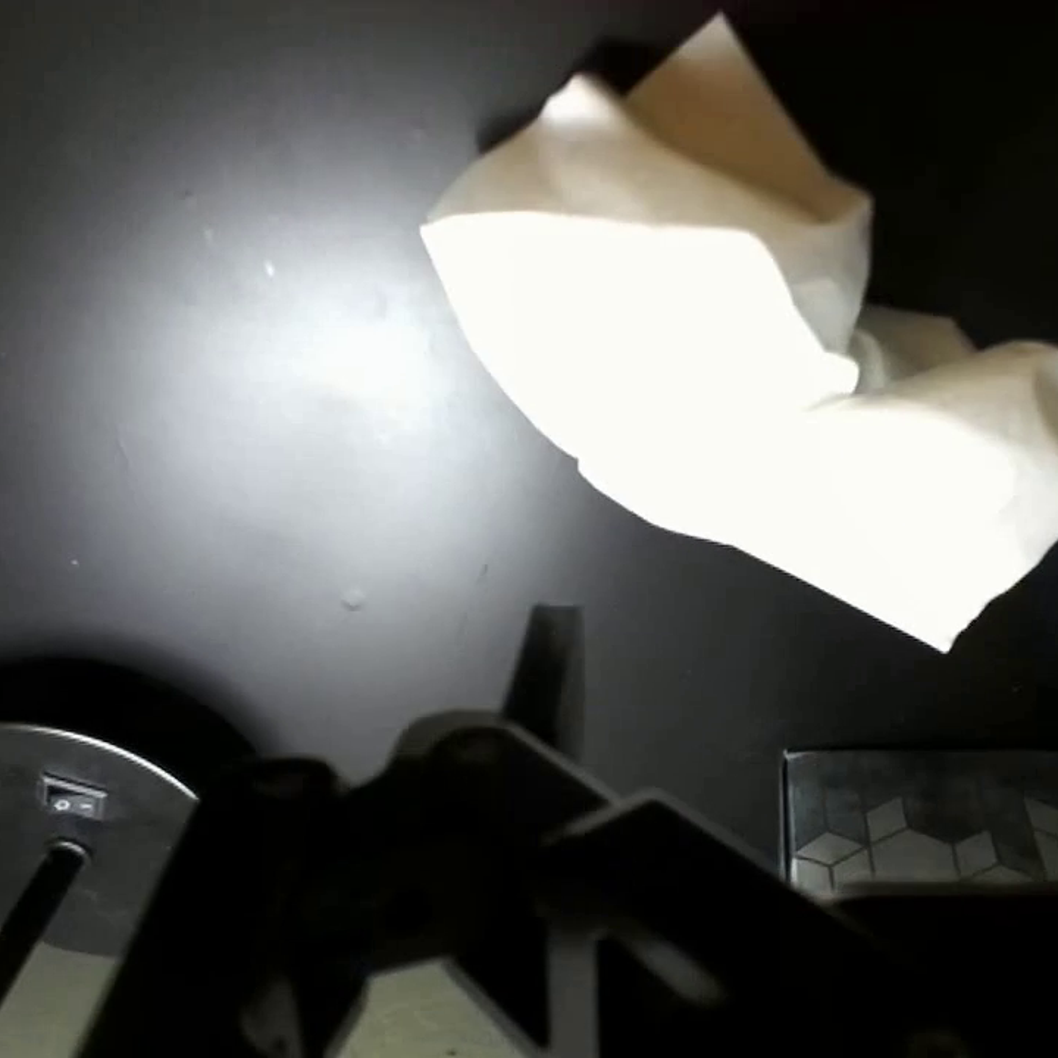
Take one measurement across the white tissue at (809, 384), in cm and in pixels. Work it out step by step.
Physical size ~ 15.8 cm
Opposite edges: (521, 131), (1023, 573)
Apparent size = sqrt((1023 - 521)**2 + (573 - 131)**2) = 669 px
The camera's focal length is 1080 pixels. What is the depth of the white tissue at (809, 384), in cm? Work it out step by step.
Depth = focal length * physical size / apparent size = 1080 * 15.8 / 669 = 25.5 cm
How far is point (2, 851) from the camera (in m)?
0.365
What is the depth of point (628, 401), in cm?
25.7
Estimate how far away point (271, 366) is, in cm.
29.1
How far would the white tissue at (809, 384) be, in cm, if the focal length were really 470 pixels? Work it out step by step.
Depth = focal length * physical size / apparent size = 470 * 15.8 / 669 = 11.1 cm
